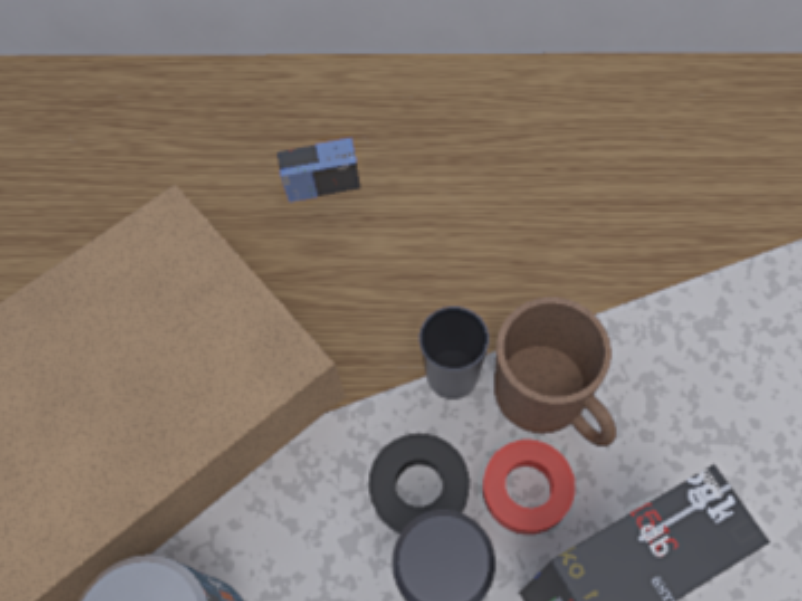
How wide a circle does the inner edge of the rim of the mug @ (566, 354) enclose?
0.064 meters
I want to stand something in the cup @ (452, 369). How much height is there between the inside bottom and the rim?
0.066 meters
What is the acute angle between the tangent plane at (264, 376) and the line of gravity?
90 degrees
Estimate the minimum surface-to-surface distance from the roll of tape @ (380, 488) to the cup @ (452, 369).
0.032 meters
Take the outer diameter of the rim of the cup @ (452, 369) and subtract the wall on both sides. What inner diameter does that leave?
0.043 meters
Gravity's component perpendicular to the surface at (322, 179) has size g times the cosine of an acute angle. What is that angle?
89 degrees
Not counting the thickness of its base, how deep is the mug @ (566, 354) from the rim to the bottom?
0.069 meters
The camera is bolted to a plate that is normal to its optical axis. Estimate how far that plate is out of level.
26 degrees
